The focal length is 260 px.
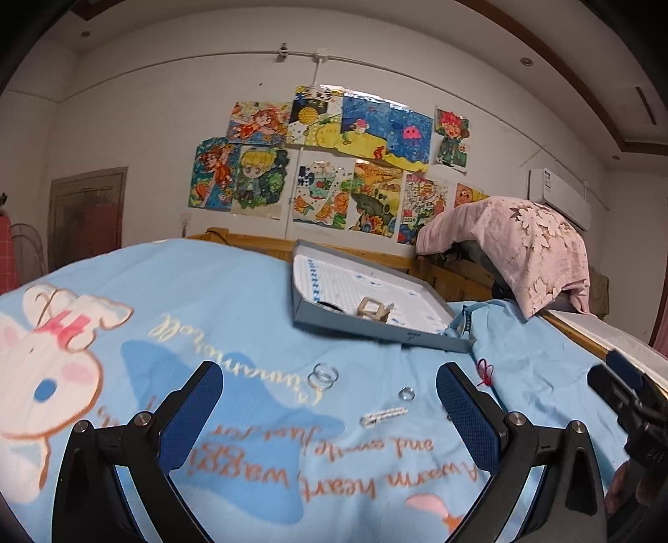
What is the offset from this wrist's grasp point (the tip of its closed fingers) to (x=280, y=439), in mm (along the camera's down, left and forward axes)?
(78, 38, 40)

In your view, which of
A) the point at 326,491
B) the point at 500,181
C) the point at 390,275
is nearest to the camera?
the point at 326,491

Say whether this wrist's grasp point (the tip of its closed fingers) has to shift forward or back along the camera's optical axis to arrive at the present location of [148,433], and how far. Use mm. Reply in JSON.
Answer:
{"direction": "back", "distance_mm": 77}

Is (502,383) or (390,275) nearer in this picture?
(502,383)

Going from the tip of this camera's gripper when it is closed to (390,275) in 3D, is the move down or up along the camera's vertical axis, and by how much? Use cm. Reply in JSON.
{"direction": "up", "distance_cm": 7.2}

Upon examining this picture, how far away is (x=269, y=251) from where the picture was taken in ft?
3.937

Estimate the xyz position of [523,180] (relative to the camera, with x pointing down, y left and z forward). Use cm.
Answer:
(-74.8, -130.4, 125.1)

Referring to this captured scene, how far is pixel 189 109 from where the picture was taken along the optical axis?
3.184ft

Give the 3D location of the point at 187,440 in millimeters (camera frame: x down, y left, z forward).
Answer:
(52, 50, 69)

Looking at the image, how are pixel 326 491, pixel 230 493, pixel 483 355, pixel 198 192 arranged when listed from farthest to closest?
pixel 198 192 → pixel 483 355 → pixel 326 491 → pixel 230 493

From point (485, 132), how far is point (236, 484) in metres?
1.812

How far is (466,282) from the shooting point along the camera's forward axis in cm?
94.3

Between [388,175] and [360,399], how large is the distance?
119.3 cm

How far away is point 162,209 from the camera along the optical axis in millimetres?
1117

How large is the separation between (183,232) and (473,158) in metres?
1.671

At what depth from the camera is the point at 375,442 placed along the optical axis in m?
0.203

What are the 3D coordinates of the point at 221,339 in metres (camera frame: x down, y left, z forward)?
(0.053, 0.120, 0.263)

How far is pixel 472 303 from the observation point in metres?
0.610

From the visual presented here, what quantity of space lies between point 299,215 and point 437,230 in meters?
0.659

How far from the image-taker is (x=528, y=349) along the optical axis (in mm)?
401

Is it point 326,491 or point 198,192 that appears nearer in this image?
point 326,491

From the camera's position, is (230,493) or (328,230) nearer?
(230,493)

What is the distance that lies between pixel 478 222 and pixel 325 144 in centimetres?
81.0

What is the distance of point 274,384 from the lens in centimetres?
24.8

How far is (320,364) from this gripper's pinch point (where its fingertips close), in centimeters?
18.3

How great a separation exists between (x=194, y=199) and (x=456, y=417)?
1378mm

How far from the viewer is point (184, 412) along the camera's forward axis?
0.071 metres
